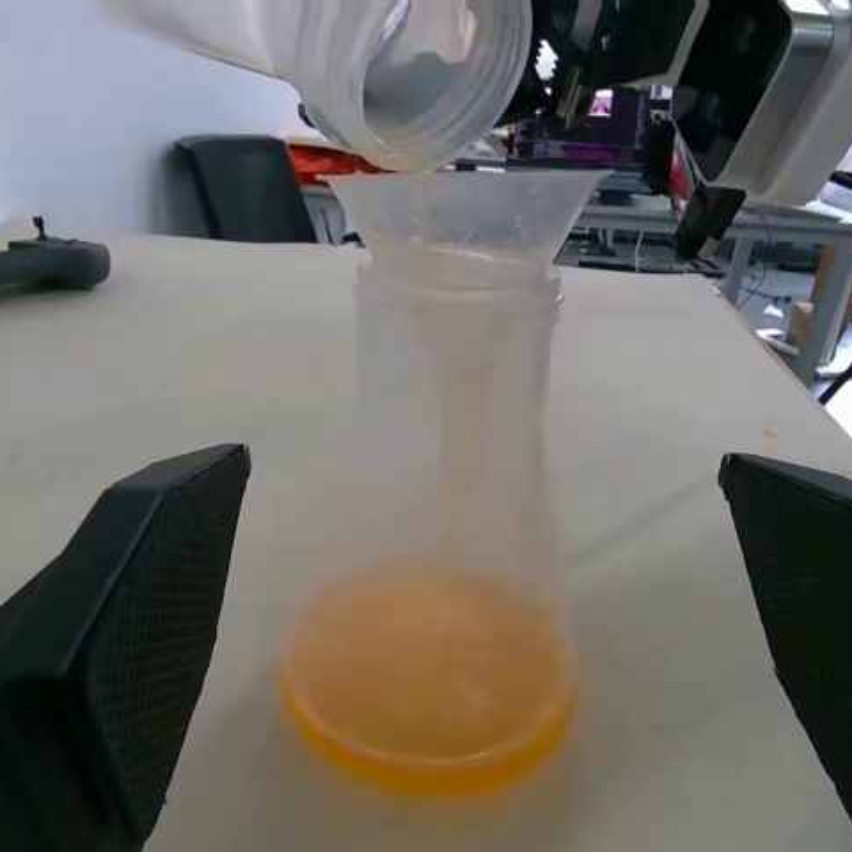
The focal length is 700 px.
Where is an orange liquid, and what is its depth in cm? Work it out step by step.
Position in the image: (430, 678)
Opposite edges: (283, 681), (572, 681)
Apparent size = 572 − 283 = 289 px
Real size ≈ 8.7 cm
Depth = focal length × real size ÷ apparent size = 700 × 8.7 ÷ 289 = 21.1 cm
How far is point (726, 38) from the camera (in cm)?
17.4
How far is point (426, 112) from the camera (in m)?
0.18
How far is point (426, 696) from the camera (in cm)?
20.5
